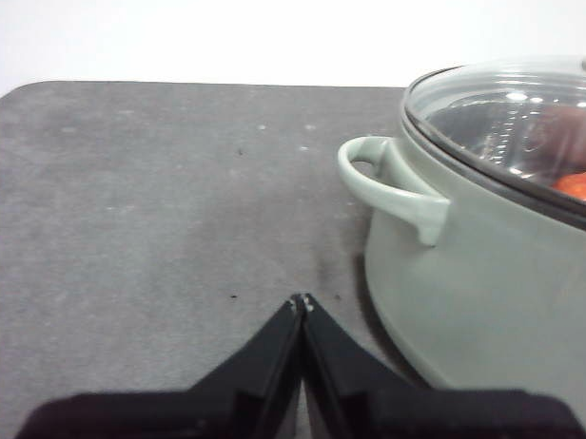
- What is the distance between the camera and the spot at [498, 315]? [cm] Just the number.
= 18.0
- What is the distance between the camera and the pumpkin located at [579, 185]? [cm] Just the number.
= 24.1
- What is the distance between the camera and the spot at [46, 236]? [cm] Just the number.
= 35.6
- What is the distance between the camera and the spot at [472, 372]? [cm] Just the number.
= 19.9
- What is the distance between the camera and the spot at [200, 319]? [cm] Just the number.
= 28.6
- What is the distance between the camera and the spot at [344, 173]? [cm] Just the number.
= 20.1
